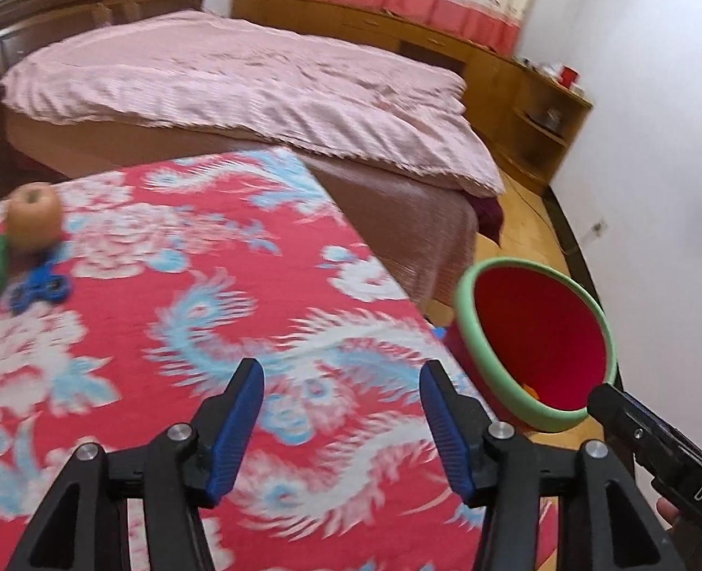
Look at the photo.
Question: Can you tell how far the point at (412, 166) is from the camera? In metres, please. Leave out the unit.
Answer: 0.670

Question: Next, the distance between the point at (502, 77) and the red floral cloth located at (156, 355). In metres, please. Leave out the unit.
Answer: 2.846

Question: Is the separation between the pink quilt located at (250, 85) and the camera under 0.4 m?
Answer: Nope

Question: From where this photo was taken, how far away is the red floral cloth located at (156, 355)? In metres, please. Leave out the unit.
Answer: 0.208

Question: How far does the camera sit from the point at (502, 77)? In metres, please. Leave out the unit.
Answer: 2.094

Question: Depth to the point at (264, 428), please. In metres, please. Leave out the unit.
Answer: 0.197

